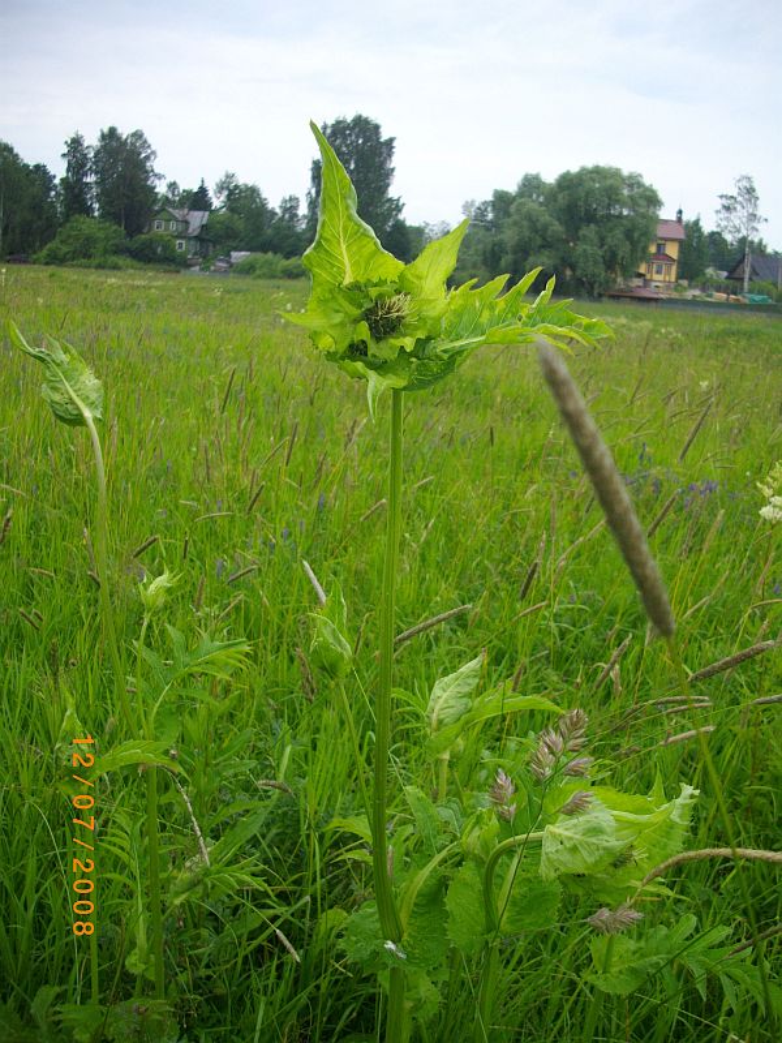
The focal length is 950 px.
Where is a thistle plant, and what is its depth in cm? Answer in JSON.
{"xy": [82, 412], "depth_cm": 81.1}
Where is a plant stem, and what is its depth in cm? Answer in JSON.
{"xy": [382, 733], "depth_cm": 76.8}
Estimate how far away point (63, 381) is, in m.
0.815
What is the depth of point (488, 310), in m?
0.740
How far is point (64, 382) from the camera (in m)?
0.815
